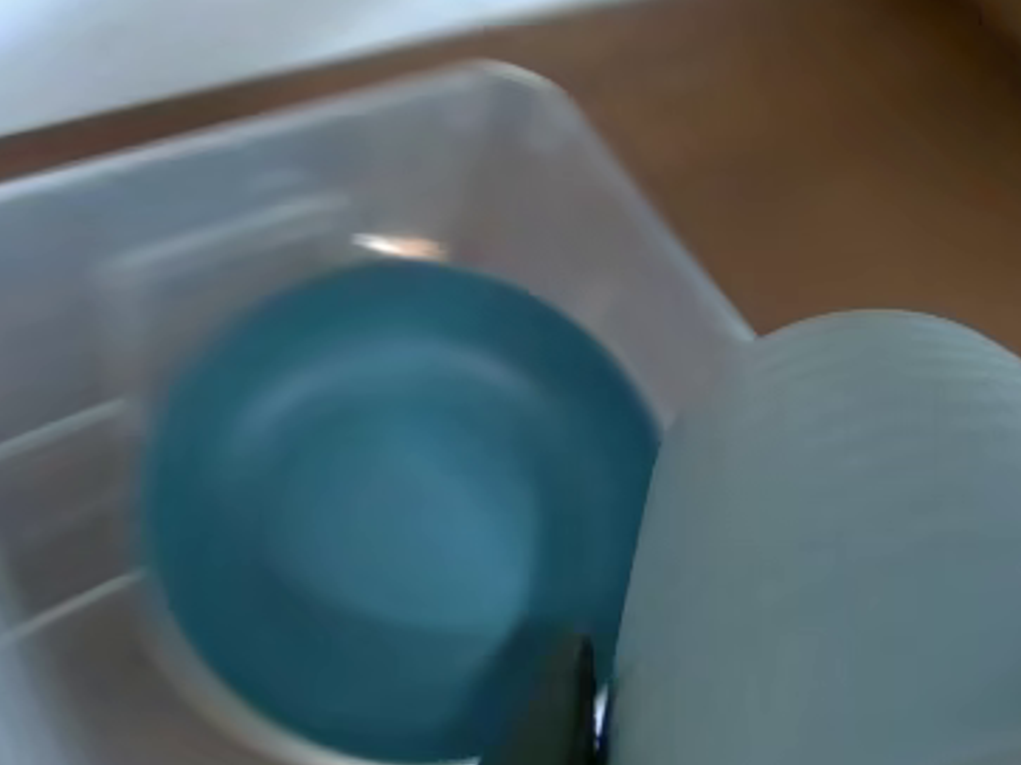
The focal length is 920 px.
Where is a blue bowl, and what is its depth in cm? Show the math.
Pixel: (403, 454)
Edges: (338, 751), (441, 266)
Span in the image = sqrt((441 - 338)**2 + (751 - 266)**2) = 496 px
True span ~ 19.4 cm
Distance from the camera = focal length * true span / span in the image = 920 * 19.4 / 496 = 36.0 cm
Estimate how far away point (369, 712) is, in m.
0.326
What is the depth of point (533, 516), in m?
0.393
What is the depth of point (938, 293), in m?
0.611
